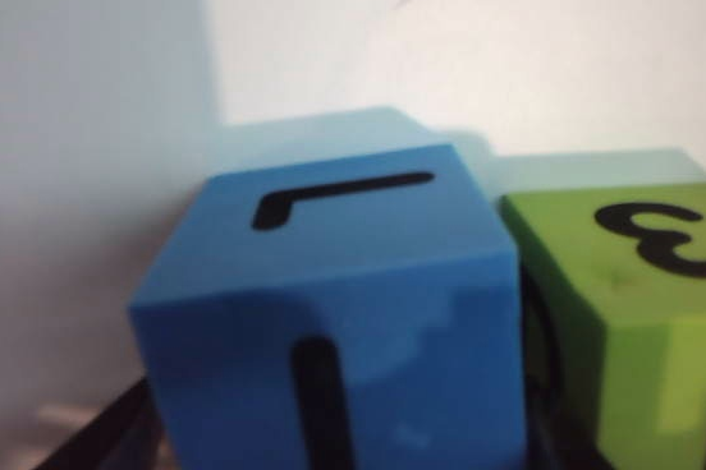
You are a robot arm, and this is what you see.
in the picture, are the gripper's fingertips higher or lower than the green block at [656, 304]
lower
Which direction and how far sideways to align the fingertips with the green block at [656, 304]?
4.6 cm right
